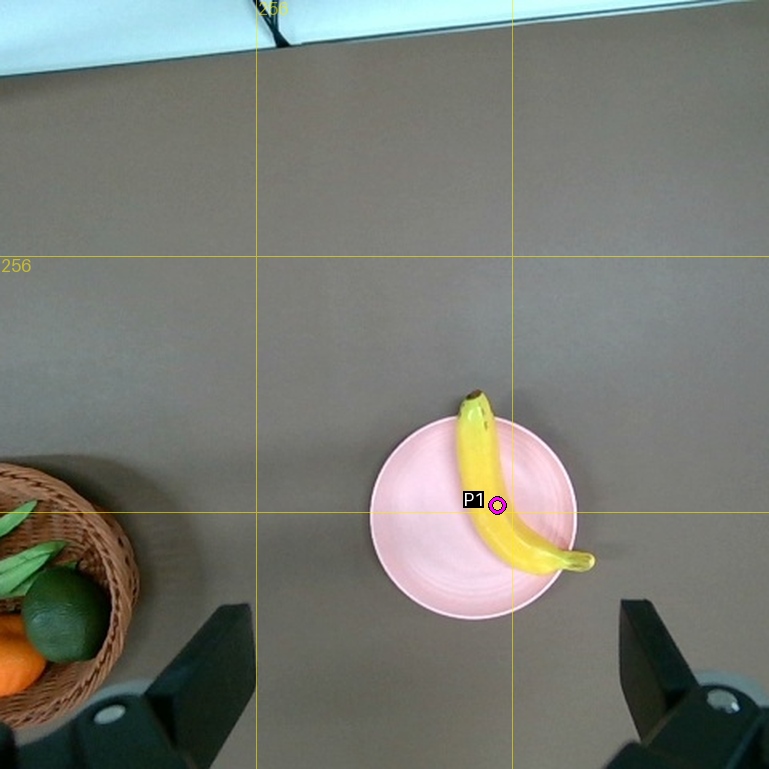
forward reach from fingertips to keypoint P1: 41.6cm
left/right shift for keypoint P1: right 3.3cm
